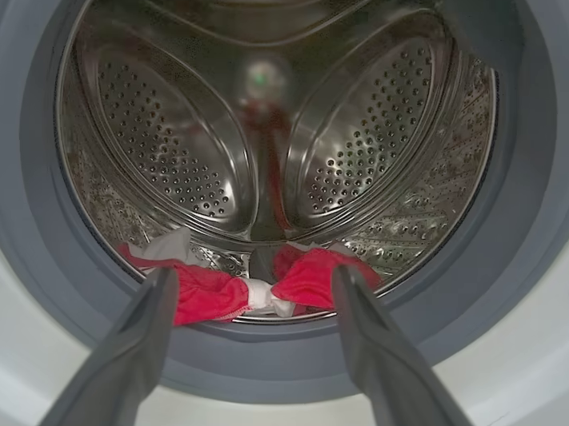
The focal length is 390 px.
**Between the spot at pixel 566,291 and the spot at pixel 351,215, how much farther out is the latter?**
It's 38 centimetres farther away.

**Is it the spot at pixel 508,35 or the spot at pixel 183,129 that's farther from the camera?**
The spot at pixel 183,129, it's more distant.

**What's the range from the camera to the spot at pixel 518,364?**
30 centimetres, roughly.

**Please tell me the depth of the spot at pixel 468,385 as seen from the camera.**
31 centimetres or so.

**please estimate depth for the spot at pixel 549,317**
Depth: 28 centimetres.

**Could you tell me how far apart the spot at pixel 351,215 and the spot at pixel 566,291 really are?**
roughly 39 centimetres

